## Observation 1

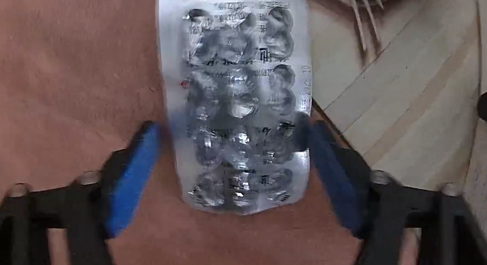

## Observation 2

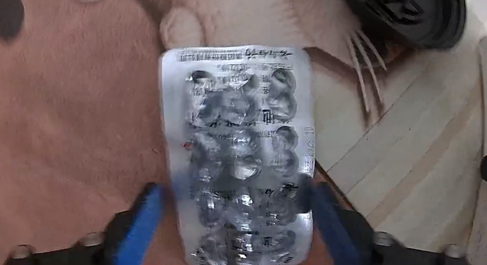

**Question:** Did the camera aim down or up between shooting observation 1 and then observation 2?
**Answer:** Up

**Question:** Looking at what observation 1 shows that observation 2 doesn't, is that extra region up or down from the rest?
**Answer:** Down

